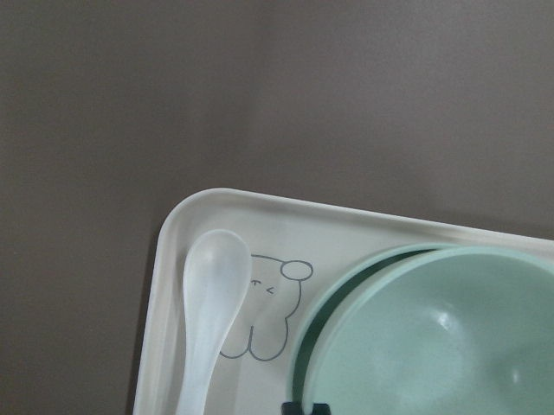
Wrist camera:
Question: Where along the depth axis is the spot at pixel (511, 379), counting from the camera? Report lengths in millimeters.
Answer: 200

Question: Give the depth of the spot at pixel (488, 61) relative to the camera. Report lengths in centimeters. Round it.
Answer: 24

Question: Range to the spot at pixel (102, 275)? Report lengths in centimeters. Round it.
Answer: 23

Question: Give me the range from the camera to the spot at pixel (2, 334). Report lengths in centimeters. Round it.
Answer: 22

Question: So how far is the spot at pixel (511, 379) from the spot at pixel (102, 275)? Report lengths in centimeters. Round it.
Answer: 22

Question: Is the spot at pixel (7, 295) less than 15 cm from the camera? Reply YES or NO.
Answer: NO.

